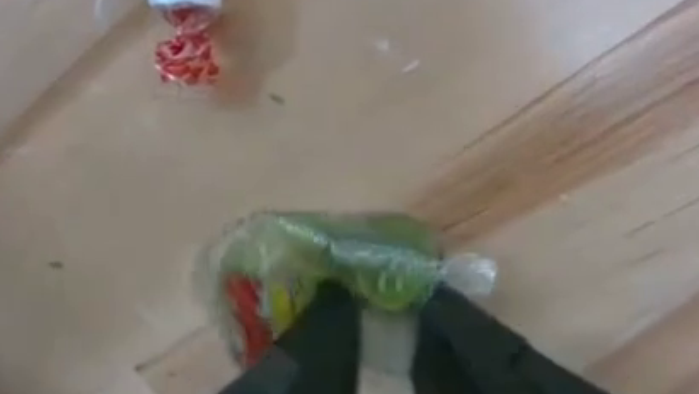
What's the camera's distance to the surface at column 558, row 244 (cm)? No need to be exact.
The depth is 10 cm.
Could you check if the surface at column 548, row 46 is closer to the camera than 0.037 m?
No
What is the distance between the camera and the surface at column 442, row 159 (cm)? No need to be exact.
Estimated at 10 cm.
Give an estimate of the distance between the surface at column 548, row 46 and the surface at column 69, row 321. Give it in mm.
Approximately 114 mm.
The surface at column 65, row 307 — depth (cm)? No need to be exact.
It's 12 cm away.
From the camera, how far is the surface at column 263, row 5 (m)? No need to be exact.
Around 0.10 m.
